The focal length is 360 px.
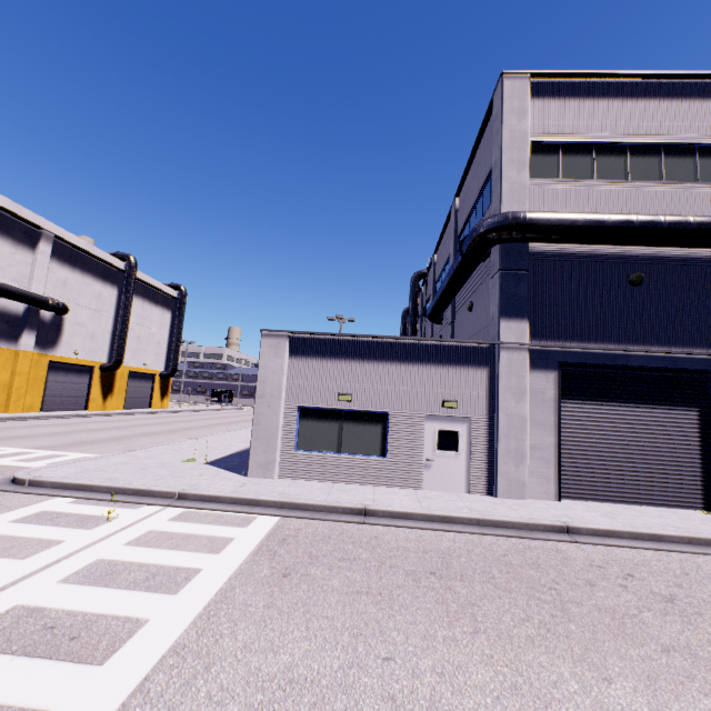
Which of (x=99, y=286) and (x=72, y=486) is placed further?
(x=99, y=286)

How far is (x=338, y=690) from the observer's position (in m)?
3.68

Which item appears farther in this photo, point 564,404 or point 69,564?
point 564,404

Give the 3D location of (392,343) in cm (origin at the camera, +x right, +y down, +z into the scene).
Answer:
(127, -40, 1216)

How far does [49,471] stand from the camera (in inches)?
423

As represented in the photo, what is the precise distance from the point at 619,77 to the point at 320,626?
1875 centimetres

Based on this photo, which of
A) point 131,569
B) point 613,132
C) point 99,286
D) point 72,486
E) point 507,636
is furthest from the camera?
point 99,286

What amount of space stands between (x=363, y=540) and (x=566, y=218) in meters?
11.1

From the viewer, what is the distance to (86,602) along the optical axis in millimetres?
4875

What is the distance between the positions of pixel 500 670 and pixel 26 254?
38.9 m

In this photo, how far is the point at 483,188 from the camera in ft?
51.5

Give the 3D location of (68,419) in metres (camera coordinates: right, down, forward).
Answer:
(-23.19, 5.16, 28.70)

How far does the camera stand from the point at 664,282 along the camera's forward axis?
38.9ft

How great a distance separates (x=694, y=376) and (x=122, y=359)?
43379 mm

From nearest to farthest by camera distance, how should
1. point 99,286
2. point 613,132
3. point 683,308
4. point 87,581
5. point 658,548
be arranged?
point 87,581
point 658,548
point 683,308
point 613,132
point 99,286

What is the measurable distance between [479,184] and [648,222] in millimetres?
7242

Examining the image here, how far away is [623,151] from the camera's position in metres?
12.7

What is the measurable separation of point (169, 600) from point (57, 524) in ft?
14.2

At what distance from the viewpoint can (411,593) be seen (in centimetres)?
566

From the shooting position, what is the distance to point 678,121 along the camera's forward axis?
12570 millimetres

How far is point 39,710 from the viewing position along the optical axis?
3.24 m

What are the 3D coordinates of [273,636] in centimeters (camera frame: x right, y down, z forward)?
(-102, 351, 445)

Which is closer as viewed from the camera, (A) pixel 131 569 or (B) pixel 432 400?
(A) pixel 131 569
